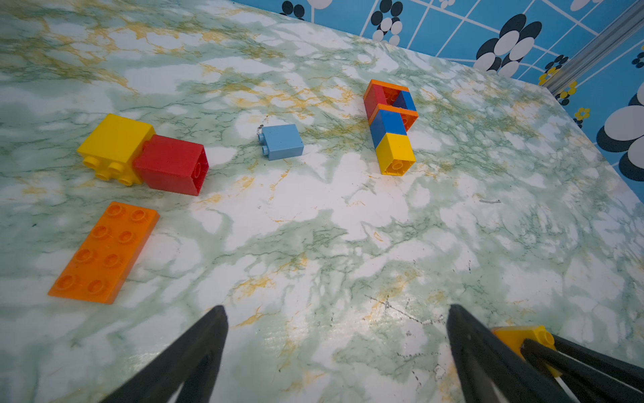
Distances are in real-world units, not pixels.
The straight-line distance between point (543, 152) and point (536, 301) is 33.2 cm.
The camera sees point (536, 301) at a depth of 26.9 cm.
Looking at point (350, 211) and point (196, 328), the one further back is point (350, 211).
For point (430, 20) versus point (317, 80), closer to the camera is point (317, 80).
